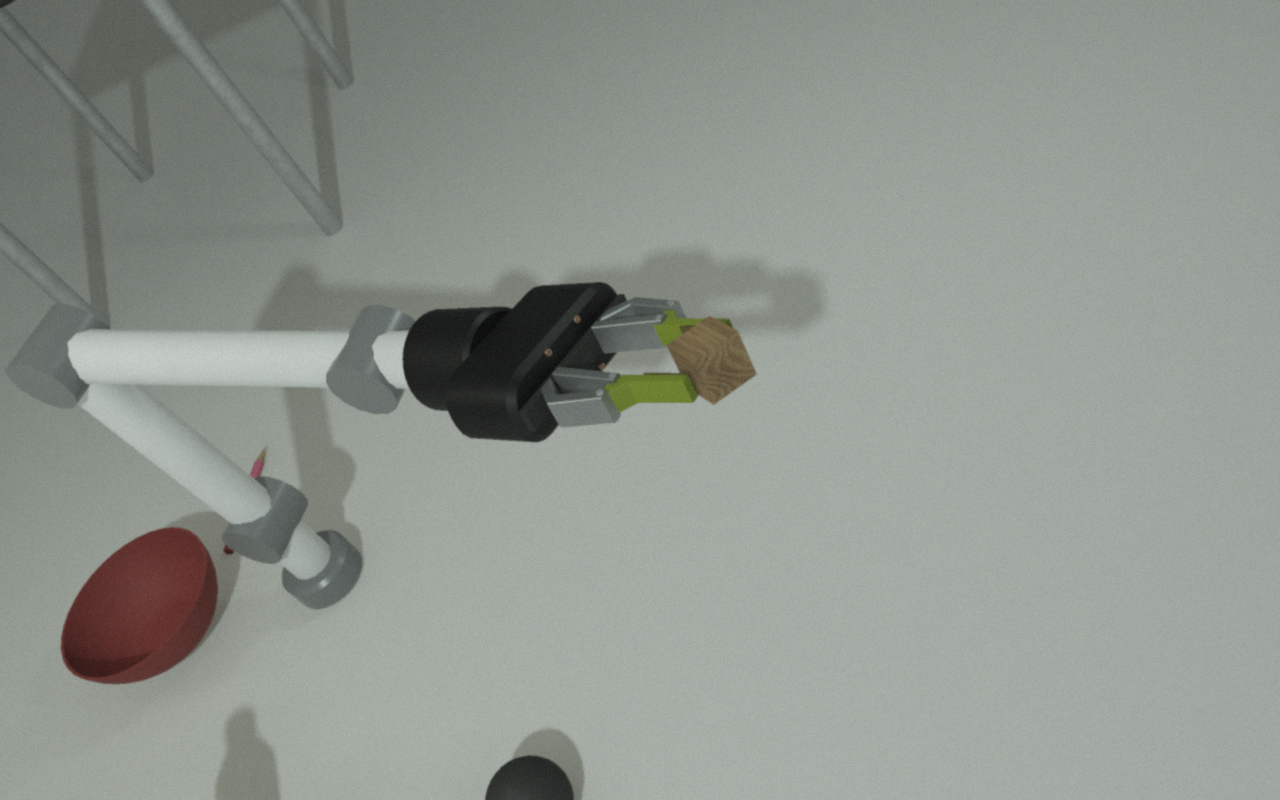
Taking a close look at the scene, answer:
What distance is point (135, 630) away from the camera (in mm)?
1159

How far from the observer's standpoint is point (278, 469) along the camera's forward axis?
1.25 metres

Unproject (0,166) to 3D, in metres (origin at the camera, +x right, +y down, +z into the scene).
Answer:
(-1.216, -0.444, 2.128)

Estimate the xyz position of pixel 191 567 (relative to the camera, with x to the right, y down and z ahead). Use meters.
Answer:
(-0.468, 0.175, 1.167)

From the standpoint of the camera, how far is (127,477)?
1.35m

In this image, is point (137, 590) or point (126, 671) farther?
point (137, 590)

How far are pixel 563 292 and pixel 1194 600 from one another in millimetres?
485

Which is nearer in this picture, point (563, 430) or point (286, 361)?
point (286, 361)

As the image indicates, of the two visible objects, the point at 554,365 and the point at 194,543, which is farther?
the point at 194,543

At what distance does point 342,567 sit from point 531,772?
1.128 feet

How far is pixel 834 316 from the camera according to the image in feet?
3.51

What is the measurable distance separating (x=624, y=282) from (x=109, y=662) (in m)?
0.65

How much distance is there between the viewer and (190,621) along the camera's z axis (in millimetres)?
1063

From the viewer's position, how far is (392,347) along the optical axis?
797 millimetres

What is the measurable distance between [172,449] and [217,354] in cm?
14.5

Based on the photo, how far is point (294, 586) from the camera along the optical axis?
1.07 meters

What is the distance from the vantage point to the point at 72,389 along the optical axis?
0.85 m

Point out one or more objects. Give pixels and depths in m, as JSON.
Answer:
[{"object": "block", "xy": [712, 358], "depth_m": 0.628}]
